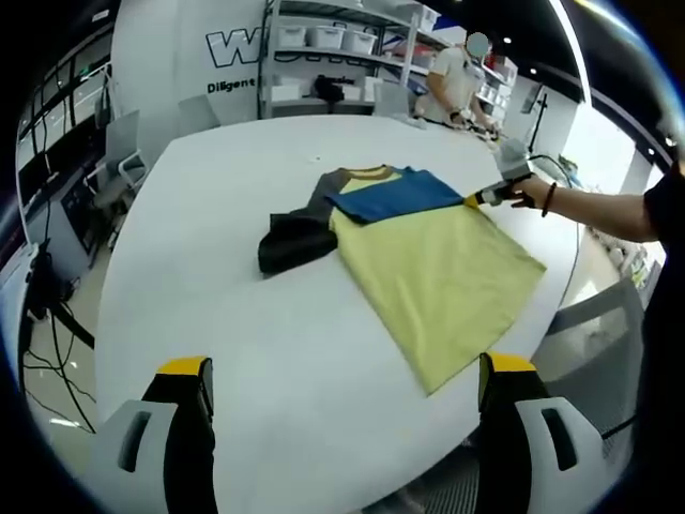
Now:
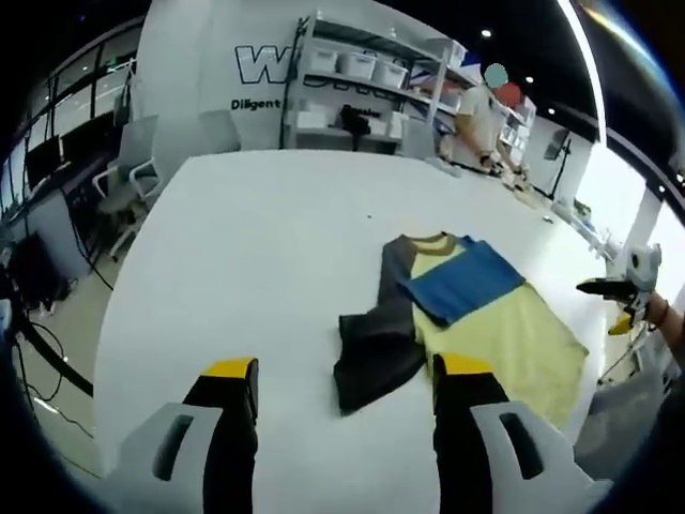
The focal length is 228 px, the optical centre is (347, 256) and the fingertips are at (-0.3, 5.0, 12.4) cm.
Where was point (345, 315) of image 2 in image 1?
[275, 214]
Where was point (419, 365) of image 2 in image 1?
[330, 246]
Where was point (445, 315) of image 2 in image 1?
[365, 216]
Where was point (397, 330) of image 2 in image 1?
[311, 217]
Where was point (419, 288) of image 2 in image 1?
[344, 199]
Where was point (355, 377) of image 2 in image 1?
[274, 247]
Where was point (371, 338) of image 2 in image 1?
[289, 222]
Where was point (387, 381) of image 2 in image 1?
[299, 251]
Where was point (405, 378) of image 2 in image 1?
[317, 253]
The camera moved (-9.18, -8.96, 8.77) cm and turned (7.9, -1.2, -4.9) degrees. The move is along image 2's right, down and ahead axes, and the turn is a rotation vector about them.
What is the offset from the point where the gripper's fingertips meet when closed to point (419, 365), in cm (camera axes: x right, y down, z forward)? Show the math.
Match in image 1: (330, 246)
Lens distortion: too large to triangulate
Estimated depth: about 21.1 cm
Right of the camera: about 7.5 cm
Down from the camera: about 11.4 cm
From the fingertips = (right, down, depth) - fingertips = (7.5, 11.4, 21.1) - (-0.3, 5.0, 12.4) = (7.8, 6.4, 8.7) cm
Between the fingers? no
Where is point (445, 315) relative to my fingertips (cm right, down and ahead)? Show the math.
Match in image 1: (365, 216)
Lens distortion: too large to triangulate
Estimated depth: about 27.4 cm
Right of the camera: about 12.9 cm
Down from the camera: about 7.7 cm
From the fingertips = (right, down, depth) - fingertips = (12.9, 7.7, 27.4) - (-0.3, 5.0, 12.4) = (13.2, 2.7, 15.0) cm
Between the fingers? no
